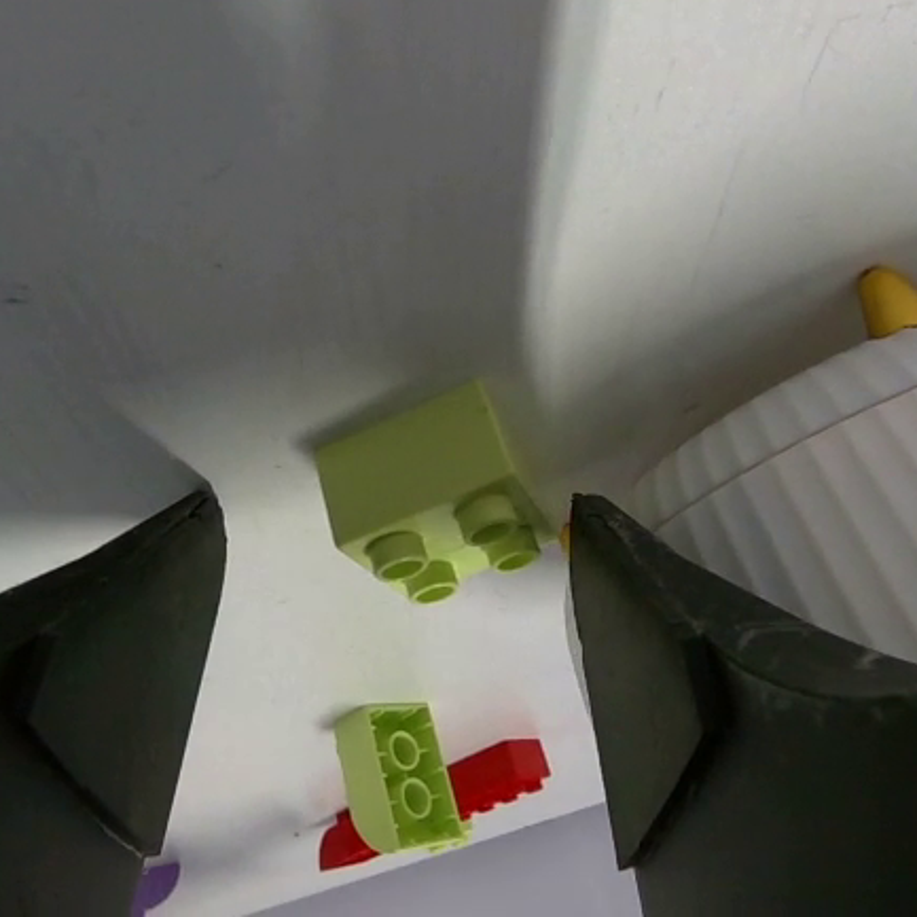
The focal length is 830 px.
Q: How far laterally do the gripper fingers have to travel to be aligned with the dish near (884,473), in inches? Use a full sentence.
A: The lateral move that lines the hand up with the dish near (884,473) is 3.0 inches to the right.
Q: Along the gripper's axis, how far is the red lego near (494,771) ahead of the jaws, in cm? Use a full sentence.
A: The along-axis distance from the fingertips to the red lego near (494,771) works out to 4.2 centimeters.
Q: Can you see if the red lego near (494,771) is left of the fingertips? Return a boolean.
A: False
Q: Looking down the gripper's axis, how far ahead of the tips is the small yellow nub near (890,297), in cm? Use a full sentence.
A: Moving straight along its axis, the tool tip reaches the level of the small yellow nub near (890,297) after 2.3 centimeters.
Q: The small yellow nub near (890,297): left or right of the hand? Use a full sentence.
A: The side of the gripper that the small yellow nub near (890,297) is on is the right.
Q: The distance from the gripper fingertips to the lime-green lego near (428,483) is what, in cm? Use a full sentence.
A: The distance separating the lime-green lego near (428,483) from the fingertips is 2.1 centimeters.
